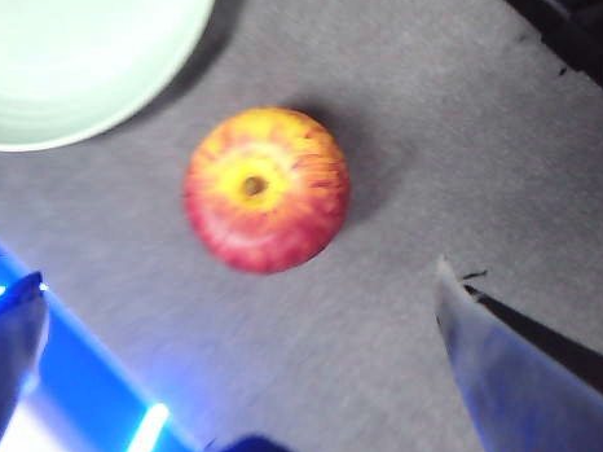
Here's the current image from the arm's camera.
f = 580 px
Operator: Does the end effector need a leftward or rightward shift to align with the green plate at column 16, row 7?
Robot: Left
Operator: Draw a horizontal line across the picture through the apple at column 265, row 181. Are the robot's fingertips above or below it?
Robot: Below
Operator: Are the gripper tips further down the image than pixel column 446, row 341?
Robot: No
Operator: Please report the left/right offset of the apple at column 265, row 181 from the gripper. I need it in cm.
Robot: 0.9 cm right
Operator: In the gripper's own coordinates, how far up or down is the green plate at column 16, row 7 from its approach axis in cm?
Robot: 4.4 cm up
